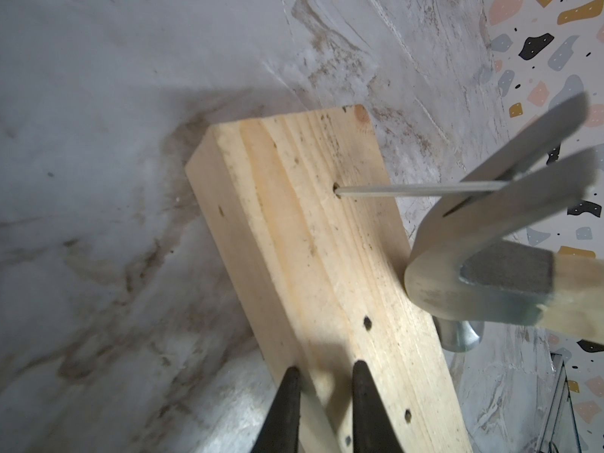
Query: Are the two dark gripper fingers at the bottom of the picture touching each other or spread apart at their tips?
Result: Spread apart
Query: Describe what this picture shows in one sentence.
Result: A claw hammer is pulling a long nail from a pale wooden block on a marble-patterned surface, with dark gripper fingers at the bottom edge.
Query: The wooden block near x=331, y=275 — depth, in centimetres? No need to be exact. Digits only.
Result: 9
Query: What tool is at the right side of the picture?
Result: A claw hammer
